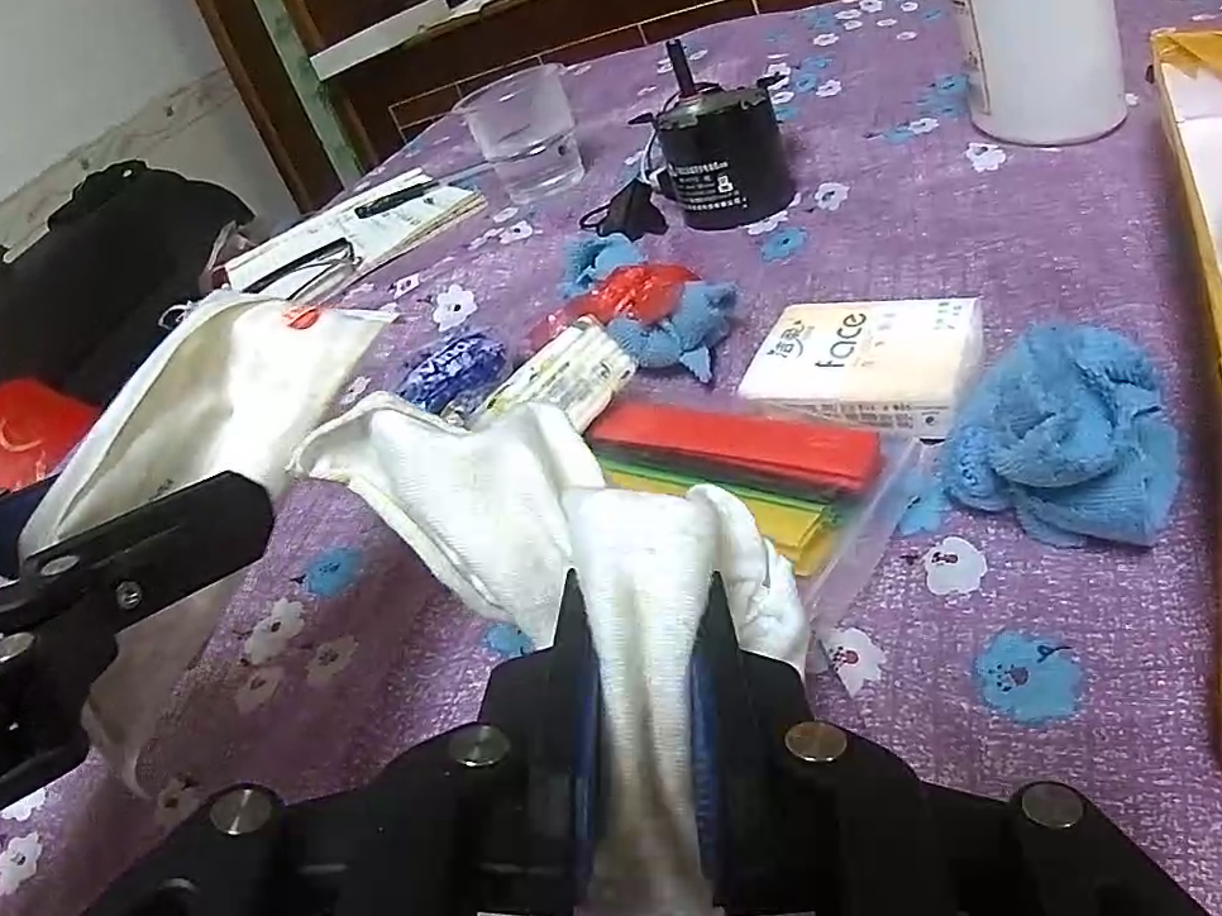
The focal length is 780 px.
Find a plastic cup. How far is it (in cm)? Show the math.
Position in the image: (526, 137)
Edges: (482, 153), (573, 118)
Apparent size = √((573 − 482)² + (153 − 118)²) = 97 px
Real size ≈ 6.2 cm
Depth = focal length × real size ÷ apparent size = 780 × 6.2 ÷ 97 = 49.9 cm
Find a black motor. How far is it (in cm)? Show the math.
Position in the image: (722, 162)
Edges: (653, 132), (783, 142)
Apparent size = √((783 − 653)² + (142 − 132)²) = 130 px
Real size ≈ 6.0 cm
Depth = focal length × real size ÷ apparent size = 780 × 6.0 ÷ 130 = 36.0 cm
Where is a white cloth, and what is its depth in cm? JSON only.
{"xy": [514, 497], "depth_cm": 12.8}
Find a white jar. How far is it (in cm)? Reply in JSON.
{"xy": [1039, 29], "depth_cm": 28.9}
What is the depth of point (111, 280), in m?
1.189
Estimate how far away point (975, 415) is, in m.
0.171
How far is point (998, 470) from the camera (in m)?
0.156
